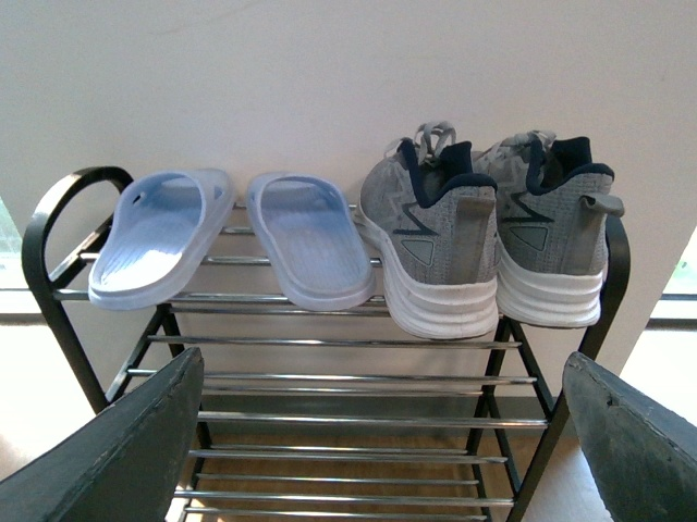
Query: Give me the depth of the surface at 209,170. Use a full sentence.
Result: Looking through the camera, the surface at 209,170 is about 483 millimetres away.
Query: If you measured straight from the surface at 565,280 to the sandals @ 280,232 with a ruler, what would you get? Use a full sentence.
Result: The Euclidean distance from the surface at 565,280 to the sandals @ 280,232 measures 244 millimetres.
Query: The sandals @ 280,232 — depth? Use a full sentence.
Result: The sandals @ 280,232 lie at roughly 406 millimetres from the camera.
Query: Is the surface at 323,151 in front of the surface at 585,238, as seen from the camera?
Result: No.
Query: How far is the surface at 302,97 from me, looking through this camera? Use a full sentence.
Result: The distance between the camera and the surface at 302,97 comes out to 467 millimetres.
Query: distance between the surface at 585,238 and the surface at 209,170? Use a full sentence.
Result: As the crow flies, the surface at 585,238 to the surface at 209,170 is 382 millimetres.
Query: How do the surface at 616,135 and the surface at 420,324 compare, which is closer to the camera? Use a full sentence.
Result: For the surface at 616,135 versus the surface at 420,324, closer to the camera is the surface at 420,324.
